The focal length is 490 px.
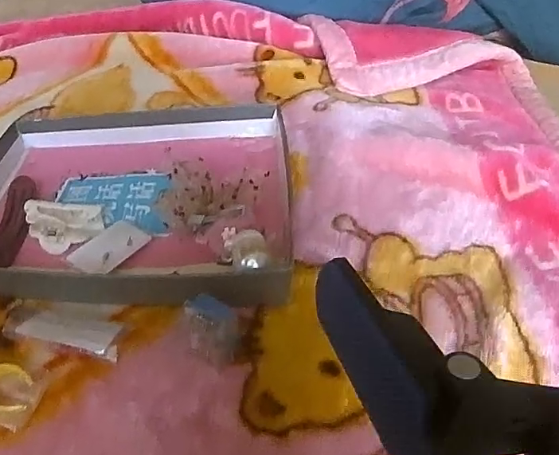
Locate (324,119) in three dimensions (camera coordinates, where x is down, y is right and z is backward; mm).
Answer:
(-111, 50, -509)

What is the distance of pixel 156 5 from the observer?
687mm

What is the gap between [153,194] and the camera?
446 millimetres

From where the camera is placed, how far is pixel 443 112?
528 millimetres

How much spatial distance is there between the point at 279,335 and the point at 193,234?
0.412ft

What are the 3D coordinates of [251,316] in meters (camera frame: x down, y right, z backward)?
(0.064, -0.018, -0.352)

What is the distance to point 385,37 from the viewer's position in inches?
23.35

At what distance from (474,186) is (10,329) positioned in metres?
0.399

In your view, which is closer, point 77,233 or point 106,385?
point 106,385

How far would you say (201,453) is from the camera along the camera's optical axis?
270mm

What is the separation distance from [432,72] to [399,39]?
7.2 centimetres

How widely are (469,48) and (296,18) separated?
9.59 inches

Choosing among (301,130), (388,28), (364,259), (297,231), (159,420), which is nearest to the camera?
(159,420)

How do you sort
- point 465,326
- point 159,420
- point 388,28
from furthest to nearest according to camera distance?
point 388,28 → point 465,326 → point 159,420

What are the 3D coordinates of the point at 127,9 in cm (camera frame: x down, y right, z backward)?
(-35.4, -24.0, -71.3)

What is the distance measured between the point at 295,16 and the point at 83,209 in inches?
16.35

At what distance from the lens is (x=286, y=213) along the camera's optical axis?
391mm

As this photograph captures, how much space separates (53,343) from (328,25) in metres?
0.504

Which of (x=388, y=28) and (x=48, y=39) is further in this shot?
(x=48, y=39)

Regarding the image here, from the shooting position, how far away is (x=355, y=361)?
10.2 cm

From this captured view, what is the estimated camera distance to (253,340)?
33.6 cm

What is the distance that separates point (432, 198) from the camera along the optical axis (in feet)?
1.392

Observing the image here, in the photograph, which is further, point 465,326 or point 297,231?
point 297,231
